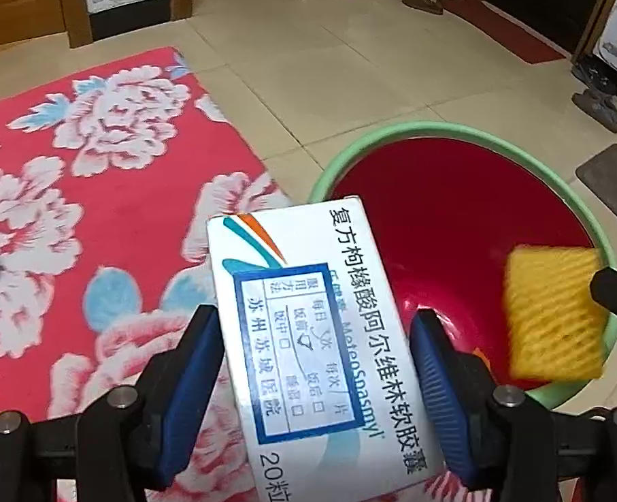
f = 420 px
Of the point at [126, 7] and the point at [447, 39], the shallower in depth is the point at [126, 7].
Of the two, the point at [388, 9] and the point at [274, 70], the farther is the point at [388, 9].
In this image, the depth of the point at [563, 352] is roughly 0.18 meters.
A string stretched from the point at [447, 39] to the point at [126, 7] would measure 1.43 meters.
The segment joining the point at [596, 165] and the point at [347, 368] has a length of 1.55 meters.
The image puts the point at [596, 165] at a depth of 1.23 meters.
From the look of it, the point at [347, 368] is 0.11 meters from the camera.
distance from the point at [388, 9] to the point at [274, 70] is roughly 0.92 meters
